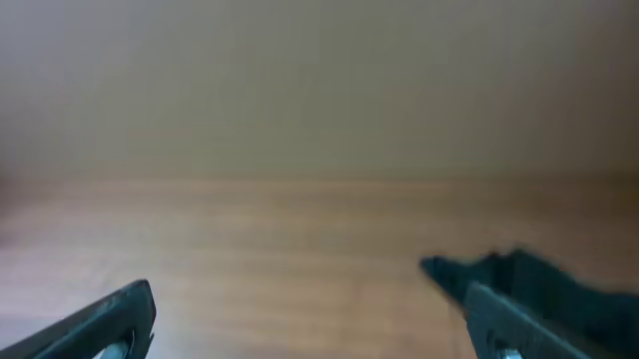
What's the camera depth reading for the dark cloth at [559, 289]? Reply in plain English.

Roughly 0.296 m from the viewpoint.

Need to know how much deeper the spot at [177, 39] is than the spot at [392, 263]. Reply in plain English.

0.177 m farther.

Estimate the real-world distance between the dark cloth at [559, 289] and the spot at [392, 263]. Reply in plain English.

They're about 0.168 m apart.

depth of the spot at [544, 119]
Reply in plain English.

Roughly 0.546 m.

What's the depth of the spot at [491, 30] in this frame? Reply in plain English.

Depth: 0.491 m.

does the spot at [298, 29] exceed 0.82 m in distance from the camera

No

